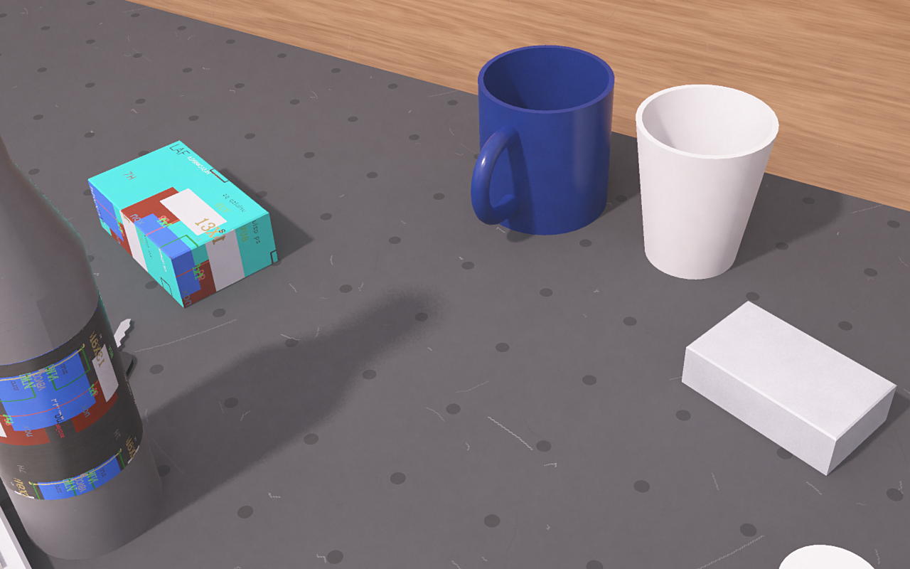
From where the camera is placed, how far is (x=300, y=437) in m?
0.513

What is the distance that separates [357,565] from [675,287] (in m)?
0.234

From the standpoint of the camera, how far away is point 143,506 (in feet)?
1.539

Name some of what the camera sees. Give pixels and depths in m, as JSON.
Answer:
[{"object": "box", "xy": [184, 222], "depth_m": 0.587}]

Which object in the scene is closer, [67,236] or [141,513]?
[67,236]

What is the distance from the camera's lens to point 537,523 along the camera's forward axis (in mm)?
469

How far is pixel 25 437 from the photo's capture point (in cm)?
41.4

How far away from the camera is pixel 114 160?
0.701 meters

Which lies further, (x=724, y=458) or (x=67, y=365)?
(x=724, y=458)

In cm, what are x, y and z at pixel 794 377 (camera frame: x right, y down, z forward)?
(15.4, 4.2, 49.6)

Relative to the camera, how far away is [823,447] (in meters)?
0.475

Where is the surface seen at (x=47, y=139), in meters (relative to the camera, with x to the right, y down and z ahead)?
(-0.269, -0.096, 0.723)

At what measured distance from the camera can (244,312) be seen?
58.2 centimetres

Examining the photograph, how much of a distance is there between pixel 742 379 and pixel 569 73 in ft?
0.735

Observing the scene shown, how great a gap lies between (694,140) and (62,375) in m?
0.353

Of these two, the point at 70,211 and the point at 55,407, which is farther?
the point at 70,211

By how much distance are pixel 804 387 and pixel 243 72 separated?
0.469 meters

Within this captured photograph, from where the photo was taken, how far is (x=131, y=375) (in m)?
0.548
